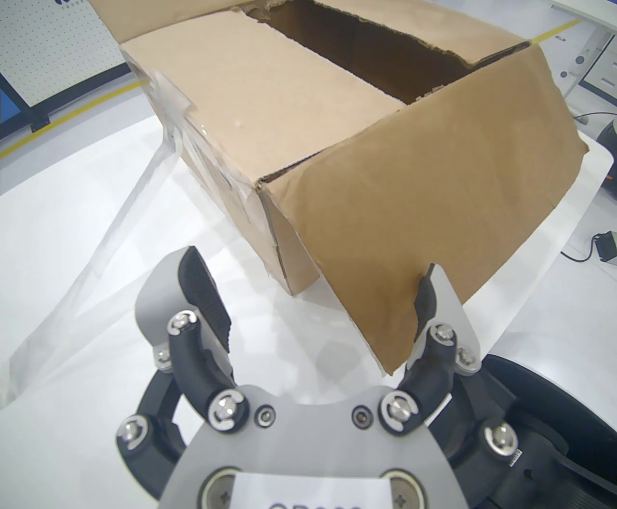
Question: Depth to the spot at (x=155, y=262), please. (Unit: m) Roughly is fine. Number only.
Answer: 0.26

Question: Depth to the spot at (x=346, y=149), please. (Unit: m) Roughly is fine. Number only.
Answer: 0.12

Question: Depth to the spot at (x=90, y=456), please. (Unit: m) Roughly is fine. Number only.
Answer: 0.18

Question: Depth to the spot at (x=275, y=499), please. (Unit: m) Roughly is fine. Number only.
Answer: 0.04

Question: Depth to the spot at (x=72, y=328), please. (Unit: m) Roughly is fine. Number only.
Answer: 0.23

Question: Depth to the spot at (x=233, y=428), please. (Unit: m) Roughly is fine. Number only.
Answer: 0.05

